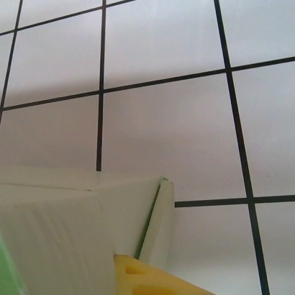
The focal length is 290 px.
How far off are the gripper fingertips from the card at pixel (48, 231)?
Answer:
0.044 metres
